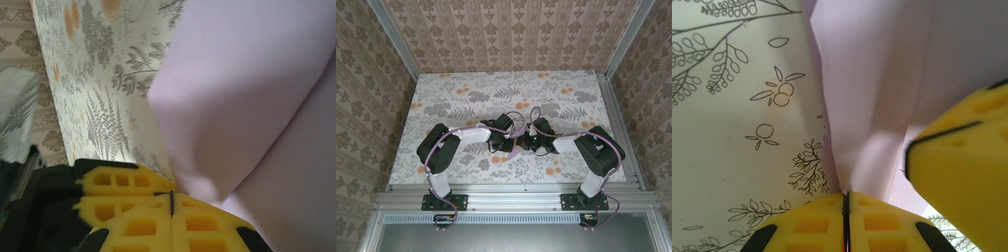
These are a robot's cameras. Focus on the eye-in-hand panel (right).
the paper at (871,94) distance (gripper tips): 1.9 in
